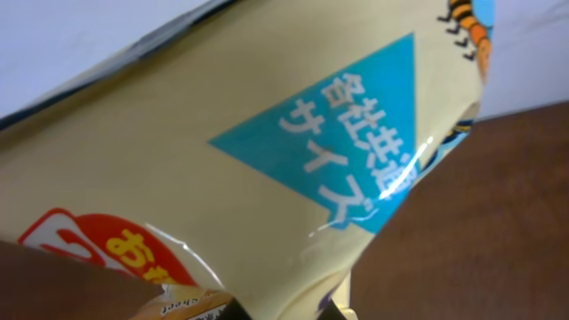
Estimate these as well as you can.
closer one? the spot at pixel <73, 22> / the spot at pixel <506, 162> the spot at pixel <73, 22>
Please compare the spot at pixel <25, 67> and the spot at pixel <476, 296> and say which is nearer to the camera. the spot at pixel <476, 296>
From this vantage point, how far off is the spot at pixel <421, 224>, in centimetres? 30.1 centimetres
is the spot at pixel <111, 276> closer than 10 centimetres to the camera nope
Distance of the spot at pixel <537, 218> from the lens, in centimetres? 29.1 centimetres
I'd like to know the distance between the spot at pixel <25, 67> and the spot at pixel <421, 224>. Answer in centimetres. 45.8 centimetres
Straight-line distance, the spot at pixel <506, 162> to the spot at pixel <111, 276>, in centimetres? 45.8 centimetres
